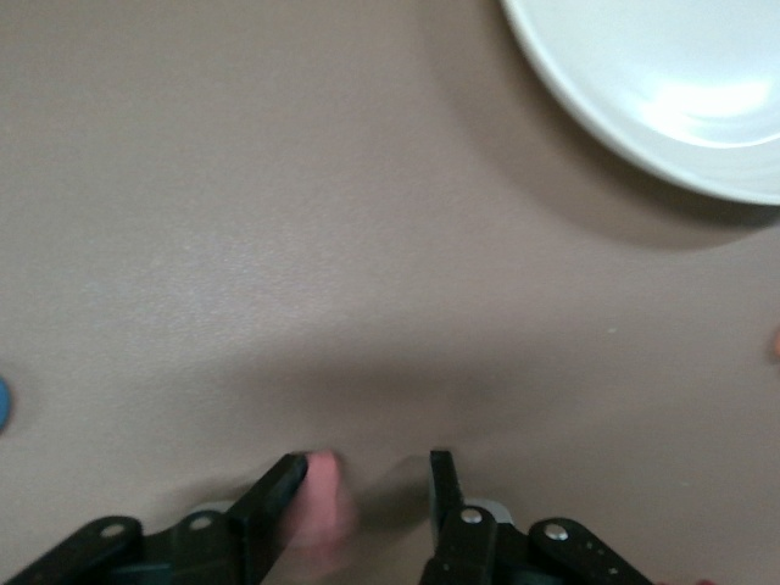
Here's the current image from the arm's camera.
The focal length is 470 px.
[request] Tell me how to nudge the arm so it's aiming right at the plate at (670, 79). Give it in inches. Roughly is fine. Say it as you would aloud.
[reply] five inches to the right, six inches up
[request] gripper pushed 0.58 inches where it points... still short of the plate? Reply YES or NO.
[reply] YES
